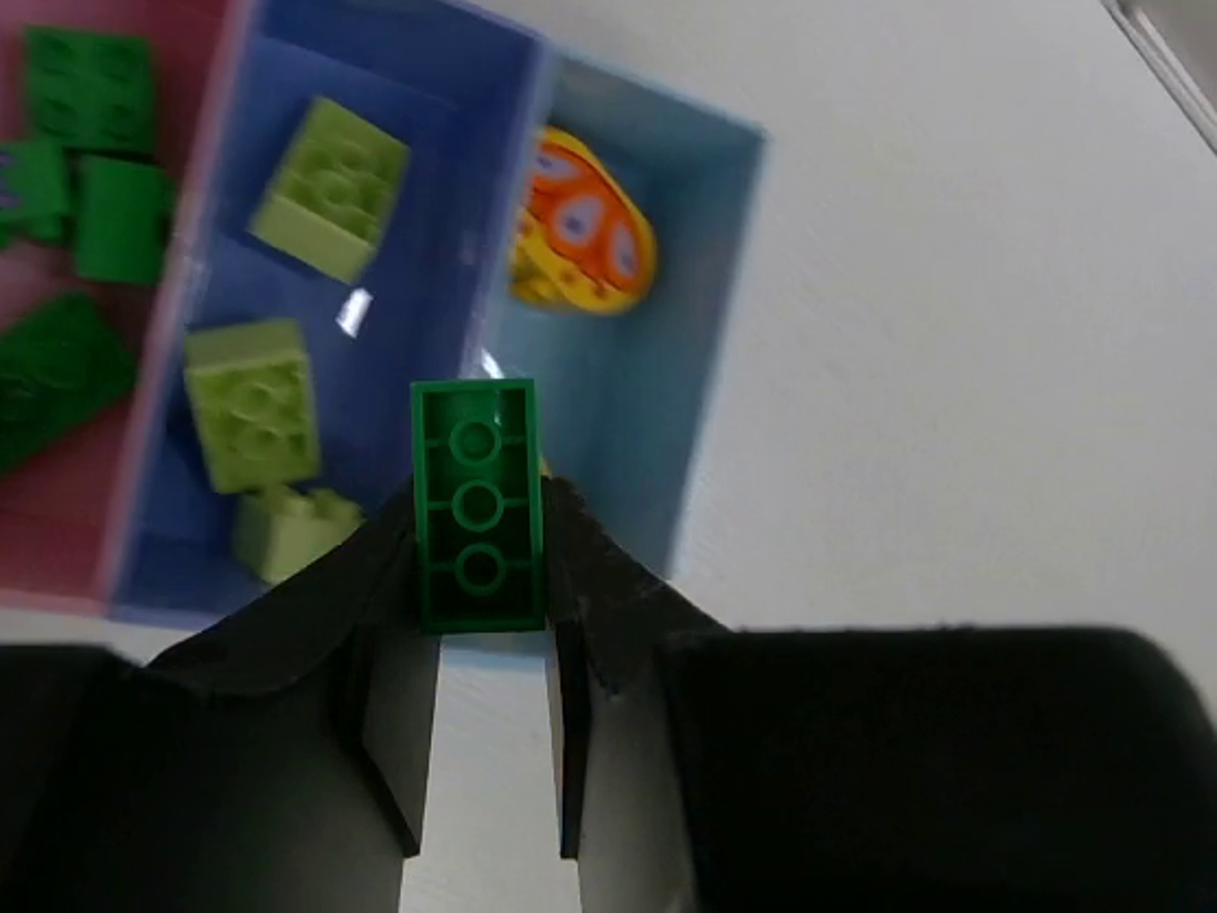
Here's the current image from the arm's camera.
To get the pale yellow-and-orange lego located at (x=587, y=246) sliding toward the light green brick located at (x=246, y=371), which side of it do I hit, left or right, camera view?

right

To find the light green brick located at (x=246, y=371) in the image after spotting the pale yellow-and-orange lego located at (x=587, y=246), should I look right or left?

left

